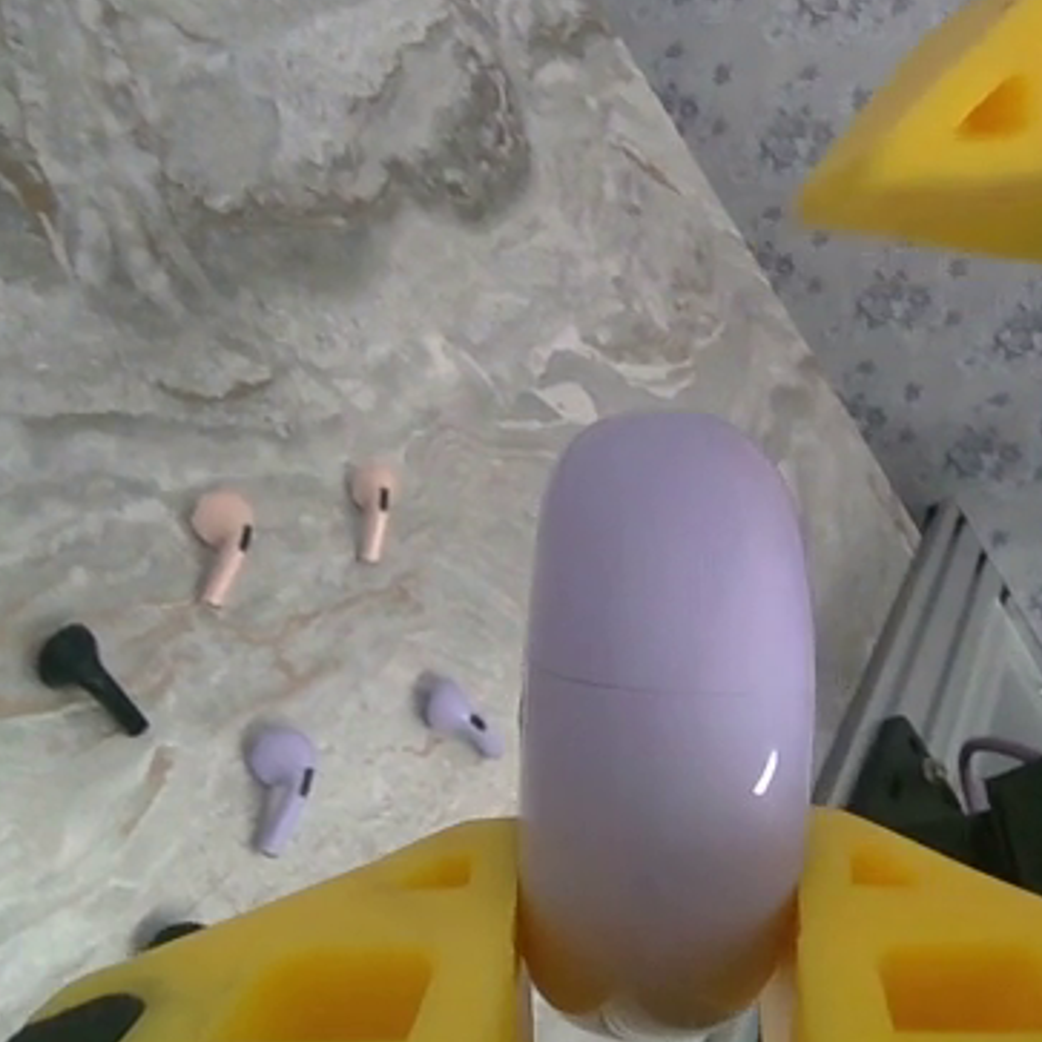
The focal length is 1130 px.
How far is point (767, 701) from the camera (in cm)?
6.8
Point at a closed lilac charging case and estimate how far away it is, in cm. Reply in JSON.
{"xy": [664, 719], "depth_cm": 6.6}
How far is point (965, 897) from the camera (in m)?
0.069
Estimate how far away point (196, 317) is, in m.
0.343
